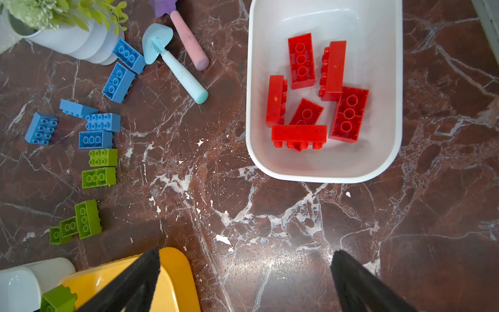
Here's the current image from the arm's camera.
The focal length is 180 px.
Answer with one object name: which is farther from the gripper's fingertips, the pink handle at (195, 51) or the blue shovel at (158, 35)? the blue shovel
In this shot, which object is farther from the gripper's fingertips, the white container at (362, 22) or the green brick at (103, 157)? the green brick
